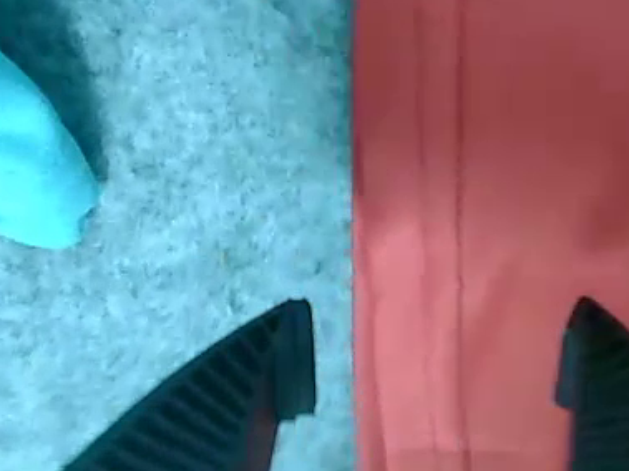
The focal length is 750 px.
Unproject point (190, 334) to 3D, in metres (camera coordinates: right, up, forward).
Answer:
(-0.028, -0.022, 0.176)

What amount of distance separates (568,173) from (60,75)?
3.95 inches

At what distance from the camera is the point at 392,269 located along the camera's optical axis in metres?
0.160

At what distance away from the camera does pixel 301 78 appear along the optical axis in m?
0.144

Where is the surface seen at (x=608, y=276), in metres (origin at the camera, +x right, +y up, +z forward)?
(0.061, -0.008, 0.155)

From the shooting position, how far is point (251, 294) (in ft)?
0.558

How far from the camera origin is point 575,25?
0.138m

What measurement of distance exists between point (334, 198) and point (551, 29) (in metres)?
0.054

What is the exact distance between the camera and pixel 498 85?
14.2 centimetres

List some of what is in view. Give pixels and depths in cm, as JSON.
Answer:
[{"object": "red shirt", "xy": [626, 130], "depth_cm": 14.5}]

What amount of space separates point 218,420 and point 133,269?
71 mm

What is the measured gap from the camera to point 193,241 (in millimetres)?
163

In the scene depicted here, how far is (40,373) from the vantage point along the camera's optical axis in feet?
0.595

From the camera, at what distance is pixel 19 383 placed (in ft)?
0.600
